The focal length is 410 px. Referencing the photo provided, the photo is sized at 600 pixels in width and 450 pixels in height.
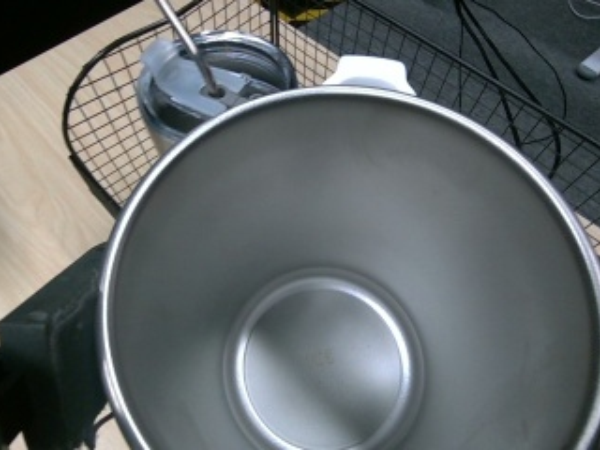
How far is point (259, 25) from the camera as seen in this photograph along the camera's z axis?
1.691 ft

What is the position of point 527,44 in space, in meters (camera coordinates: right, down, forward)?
(0.824, -0.655, 1.473)

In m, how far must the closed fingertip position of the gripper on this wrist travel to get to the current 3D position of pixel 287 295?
0.017

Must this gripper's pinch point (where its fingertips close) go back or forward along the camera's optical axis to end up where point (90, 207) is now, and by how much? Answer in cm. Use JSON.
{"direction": "forward", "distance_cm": 26.9}

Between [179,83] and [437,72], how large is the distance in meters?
1.415

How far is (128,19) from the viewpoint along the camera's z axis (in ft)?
1.682

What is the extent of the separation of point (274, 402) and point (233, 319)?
0.075ft

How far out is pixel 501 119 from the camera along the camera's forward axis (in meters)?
1.327

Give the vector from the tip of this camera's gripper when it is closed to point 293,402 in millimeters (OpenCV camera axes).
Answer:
(-9, 38, -10)

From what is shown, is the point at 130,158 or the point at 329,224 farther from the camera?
the point at 130,158

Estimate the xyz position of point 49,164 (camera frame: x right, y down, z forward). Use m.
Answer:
(-0.251, -0.061, 0.403)

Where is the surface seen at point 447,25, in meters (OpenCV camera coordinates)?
(0.542, -0.736, 1.499)

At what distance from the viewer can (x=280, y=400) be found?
10.2 cm

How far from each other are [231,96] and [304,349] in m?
0.164

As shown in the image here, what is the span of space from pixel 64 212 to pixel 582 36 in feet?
5.994

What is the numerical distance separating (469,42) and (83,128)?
56.71 inches

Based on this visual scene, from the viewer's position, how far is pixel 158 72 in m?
0.222

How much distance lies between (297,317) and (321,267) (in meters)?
0.015

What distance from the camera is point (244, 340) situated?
108mm

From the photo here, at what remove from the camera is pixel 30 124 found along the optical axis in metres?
0.427

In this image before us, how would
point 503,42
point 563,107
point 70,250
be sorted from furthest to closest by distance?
point 503,42 > point 563,107 > point 70,250

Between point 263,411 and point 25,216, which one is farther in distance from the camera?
point 25,216

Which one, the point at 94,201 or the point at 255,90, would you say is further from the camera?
the point at 94,201

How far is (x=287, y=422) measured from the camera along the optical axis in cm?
10.0

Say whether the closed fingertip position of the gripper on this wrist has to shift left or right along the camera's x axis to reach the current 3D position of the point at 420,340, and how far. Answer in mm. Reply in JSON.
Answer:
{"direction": "right", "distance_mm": 23}

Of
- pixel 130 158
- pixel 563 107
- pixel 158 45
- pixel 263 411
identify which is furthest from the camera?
pixel 563 107

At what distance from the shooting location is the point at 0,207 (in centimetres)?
38.0
